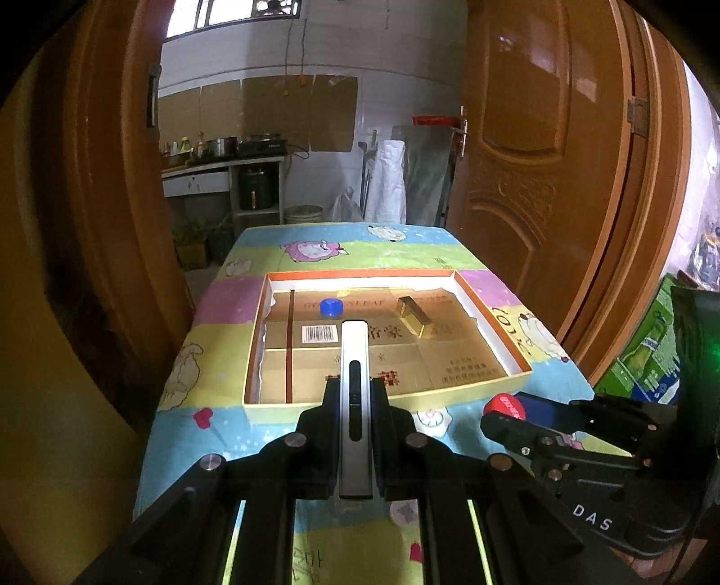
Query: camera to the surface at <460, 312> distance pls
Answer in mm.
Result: ~385 millimeters
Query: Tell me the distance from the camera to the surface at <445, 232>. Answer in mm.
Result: ~698 millimeters
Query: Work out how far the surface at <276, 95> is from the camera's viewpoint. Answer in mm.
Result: ~1523 millimeters
